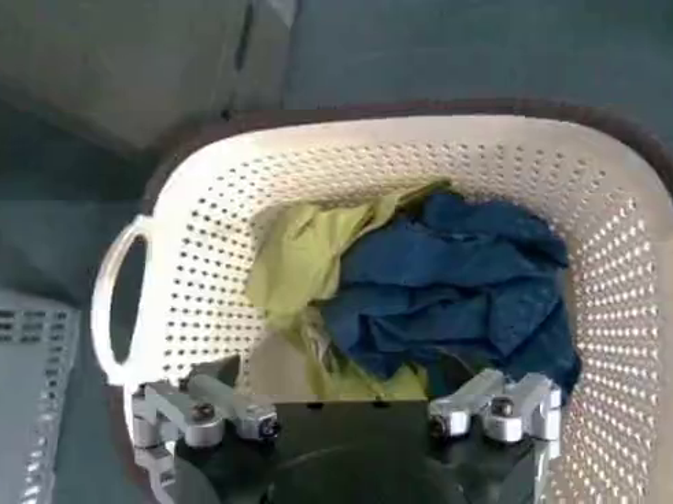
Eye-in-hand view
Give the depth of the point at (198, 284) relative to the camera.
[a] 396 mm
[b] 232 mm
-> a
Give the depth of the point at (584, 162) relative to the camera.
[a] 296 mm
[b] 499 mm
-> a
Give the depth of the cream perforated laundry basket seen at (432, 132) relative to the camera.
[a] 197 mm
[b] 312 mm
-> b
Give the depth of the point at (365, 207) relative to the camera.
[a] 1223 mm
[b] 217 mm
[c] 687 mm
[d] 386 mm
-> d
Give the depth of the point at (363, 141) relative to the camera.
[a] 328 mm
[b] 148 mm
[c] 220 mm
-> a
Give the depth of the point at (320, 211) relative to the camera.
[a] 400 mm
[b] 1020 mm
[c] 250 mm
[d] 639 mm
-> a
